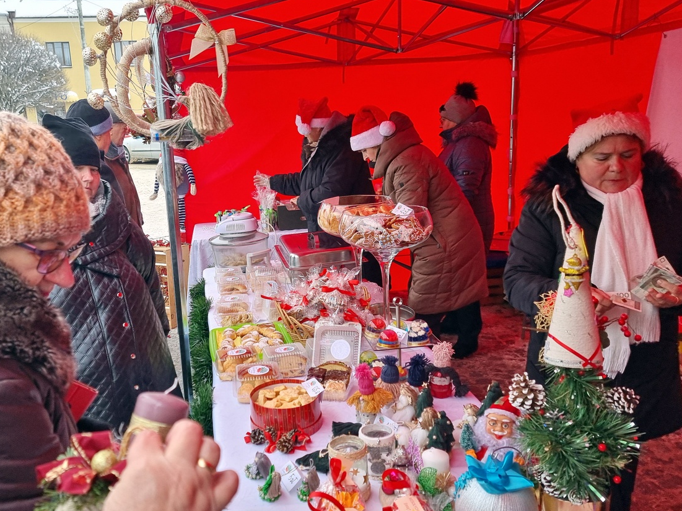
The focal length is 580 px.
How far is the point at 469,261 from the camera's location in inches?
172

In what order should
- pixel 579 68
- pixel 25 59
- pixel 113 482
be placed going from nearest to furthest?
pixel 113 482
pixel 579 68
pixel 25 59

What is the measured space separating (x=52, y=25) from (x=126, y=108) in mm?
28569

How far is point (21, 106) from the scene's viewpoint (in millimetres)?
17144

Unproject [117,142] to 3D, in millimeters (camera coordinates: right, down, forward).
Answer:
(-1972, -995, 5010)

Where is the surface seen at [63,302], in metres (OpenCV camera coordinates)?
(-1.12, 0.19, 2.22)

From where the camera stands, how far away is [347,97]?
7.15 meters

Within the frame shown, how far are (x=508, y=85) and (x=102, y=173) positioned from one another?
5362 millimetres

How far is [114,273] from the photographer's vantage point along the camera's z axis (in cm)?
236

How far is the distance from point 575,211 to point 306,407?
120cm

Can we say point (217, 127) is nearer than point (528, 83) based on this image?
Yes

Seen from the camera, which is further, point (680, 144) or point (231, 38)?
point (680, 144)

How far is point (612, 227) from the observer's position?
2142mm

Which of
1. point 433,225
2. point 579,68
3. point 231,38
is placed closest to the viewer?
point 231,38

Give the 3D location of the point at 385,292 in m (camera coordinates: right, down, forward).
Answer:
(0.18, 0.16, 2.49)

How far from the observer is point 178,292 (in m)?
3.27

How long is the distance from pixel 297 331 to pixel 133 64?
1.47 m

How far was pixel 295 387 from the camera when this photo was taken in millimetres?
2038

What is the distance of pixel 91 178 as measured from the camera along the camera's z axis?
249 cm

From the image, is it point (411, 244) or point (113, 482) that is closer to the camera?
point (113, 482)

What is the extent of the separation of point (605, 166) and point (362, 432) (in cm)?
129

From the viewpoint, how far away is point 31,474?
93 cm

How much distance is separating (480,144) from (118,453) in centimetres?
493
